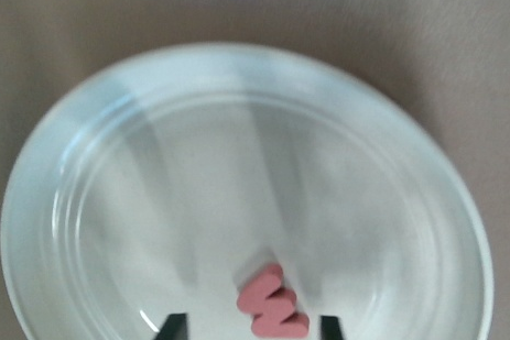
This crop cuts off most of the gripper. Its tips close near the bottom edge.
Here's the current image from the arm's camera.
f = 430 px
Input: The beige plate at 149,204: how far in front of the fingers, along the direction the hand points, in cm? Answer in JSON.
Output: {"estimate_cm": 2.5}
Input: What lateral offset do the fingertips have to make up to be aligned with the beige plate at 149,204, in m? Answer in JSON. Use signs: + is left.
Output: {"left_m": 0.047}
